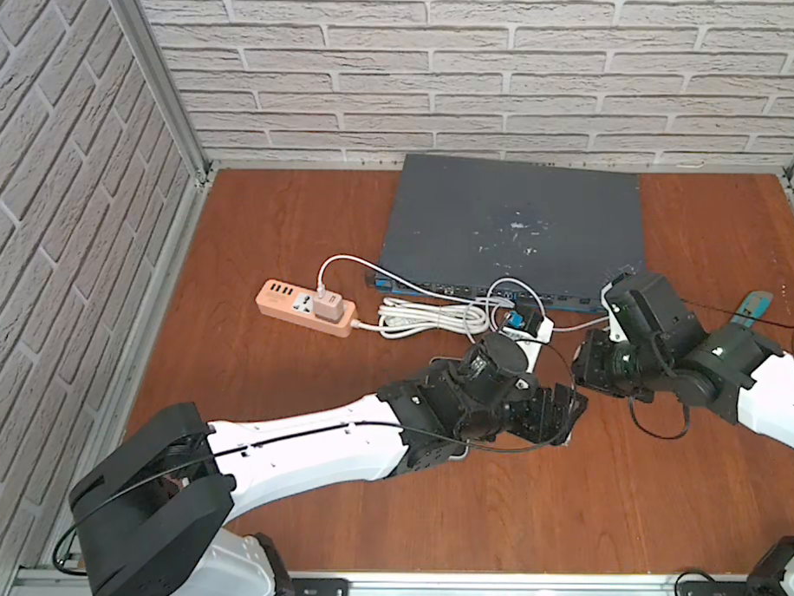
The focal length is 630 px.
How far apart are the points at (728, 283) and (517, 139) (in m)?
0.46
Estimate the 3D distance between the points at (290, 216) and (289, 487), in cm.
71.2
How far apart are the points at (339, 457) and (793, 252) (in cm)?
91.7
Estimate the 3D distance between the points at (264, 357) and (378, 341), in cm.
17.6
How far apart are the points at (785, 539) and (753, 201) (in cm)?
65.7
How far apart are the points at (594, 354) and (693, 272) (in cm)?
44.0
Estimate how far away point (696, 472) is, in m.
0.87
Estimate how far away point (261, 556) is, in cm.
64.3
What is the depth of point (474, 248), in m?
1.06
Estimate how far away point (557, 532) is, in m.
0.82
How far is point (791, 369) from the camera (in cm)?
54.9
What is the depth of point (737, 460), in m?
0.88
